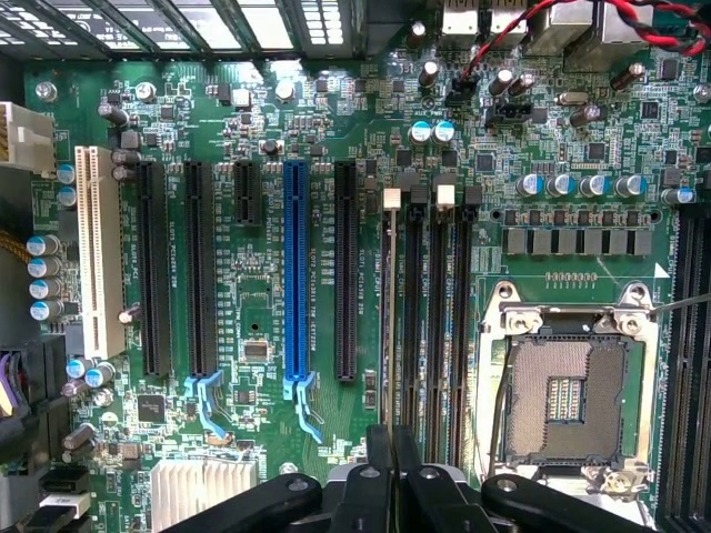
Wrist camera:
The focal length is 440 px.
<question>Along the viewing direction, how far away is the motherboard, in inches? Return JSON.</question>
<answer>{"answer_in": 7.5}</answer>
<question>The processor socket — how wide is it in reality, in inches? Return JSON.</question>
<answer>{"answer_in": 2.0}</answer>
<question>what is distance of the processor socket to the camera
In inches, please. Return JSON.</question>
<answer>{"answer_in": 7.5}</answer>
